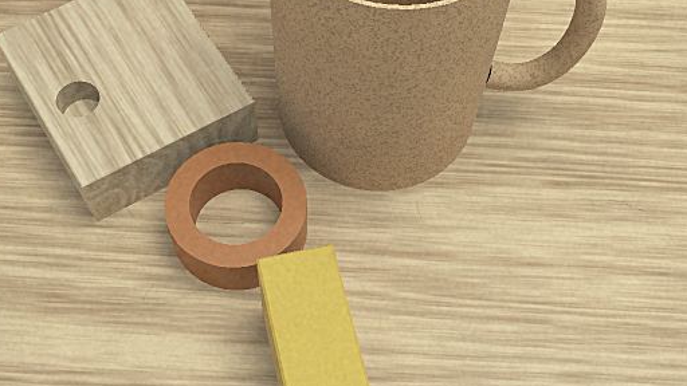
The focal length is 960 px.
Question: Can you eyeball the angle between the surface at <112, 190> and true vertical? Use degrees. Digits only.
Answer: 0

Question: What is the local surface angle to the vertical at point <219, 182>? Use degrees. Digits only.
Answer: 0

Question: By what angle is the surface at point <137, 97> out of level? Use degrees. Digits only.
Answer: 0

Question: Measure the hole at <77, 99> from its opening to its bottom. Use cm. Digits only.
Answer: 1.1

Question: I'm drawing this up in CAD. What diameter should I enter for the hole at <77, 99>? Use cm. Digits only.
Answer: 1.5

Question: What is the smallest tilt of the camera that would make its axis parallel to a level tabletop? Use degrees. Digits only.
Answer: 61

